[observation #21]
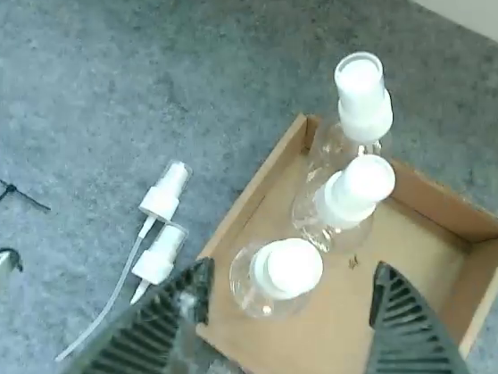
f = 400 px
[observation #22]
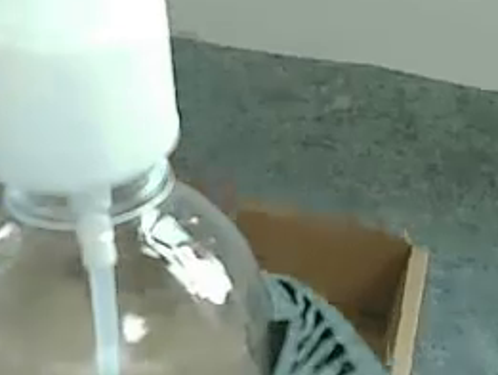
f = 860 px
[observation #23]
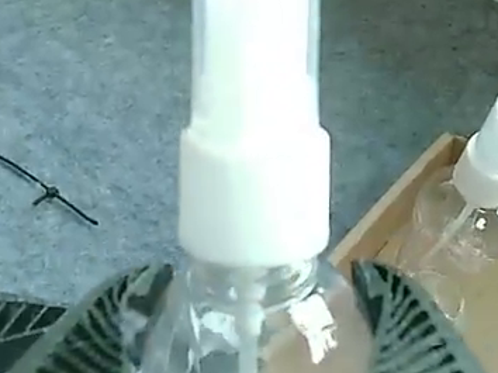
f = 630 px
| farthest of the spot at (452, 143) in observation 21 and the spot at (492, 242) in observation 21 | The spot at (452, 143) in observation 21. |
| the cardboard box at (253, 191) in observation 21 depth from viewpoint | 244 mm. |
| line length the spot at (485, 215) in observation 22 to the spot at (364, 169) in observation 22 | 54 mm. |
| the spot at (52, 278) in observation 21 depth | 268 mm. |
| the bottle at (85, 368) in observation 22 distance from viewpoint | 97 mm. |
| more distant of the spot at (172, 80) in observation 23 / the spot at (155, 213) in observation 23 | The spot at (172, 80) in observation 23. |
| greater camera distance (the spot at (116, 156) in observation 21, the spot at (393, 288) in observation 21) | The spot at (116, 156) in observation 21. |
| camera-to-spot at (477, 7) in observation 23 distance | 432 mm. |
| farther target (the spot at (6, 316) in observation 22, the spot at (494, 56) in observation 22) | The spot at (494, 56) in observation 22. |
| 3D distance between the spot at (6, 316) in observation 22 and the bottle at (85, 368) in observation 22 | 11 mm. |
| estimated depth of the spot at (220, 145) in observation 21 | 298 mm. |
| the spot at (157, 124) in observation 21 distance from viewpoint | 304 mm. |
